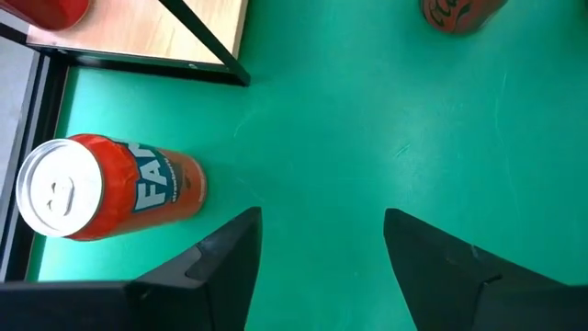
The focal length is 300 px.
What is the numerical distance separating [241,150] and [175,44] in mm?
102

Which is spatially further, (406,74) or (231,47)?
(406,74)

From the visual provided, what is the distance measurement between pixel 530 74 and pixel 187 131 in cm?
30.0

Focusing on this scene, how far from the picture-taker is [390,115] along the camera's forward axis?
0.26 metres

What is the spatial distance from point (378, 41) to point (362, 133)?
83 mm

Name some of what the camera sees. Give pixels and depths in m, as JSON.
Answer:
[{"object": "Fanta can", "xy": [101, 188], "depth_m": 0.157}]

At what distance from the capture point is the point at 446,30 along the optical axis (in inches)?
9.67

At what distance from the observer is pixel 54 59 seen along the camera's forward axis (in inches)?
11.66

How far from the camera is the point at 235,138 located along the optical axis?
27.5 cm

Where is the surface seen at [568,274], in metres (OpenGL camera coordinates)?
(0.210, -0.082, -0.228)

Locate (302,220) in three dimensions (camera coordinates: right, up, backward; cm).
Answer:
(0.5, -4.6, -26.2)

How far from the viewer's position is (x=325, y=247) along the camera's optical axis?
0.26 m

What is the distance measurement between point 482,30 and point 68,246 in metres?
0.43

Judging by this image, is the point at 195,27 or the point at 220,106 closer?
the point at 195,27

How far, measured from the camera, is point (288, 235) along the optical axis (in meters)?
0.26

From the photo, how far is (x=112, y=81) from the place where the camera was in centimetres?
29.8

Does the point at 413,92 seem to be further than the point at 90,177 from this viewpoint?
Yes

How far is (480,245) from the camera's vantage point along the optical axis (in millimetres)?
239
